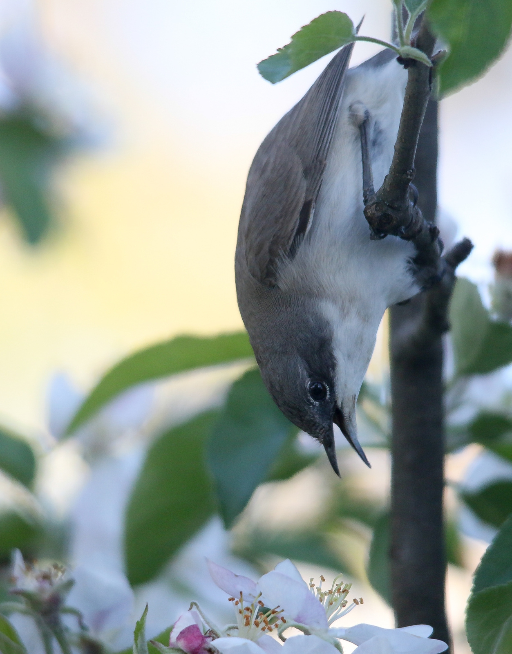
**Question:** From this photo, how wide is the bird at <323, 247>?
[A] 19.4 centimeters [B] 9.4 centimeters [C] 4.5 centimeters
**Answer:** [C]

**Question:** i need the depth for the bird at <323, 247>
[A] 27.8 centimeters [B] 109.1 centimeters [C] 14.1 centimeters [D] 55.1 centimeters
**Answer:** [A]

